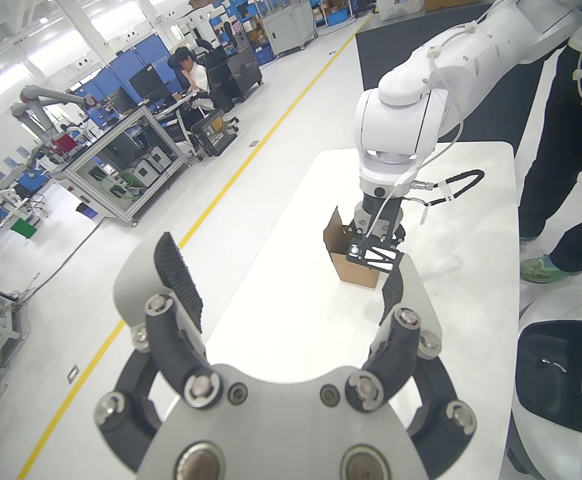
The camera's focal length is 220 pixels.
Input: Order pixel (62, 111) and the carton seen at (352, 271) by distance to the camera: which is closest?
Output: The carton seen at (352, 271).
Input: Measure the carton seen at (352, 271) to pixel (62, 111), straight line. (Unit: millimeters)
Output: 7759 mm.
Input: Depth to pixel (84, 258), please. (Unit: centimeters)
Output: 276.1 cm.
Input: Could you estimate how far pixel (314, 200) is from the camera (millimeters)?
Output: 720 mm.
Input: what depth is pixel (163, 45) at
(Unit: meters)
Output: 5.676 m.
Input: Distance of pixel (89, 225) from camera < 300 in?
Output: Yes.
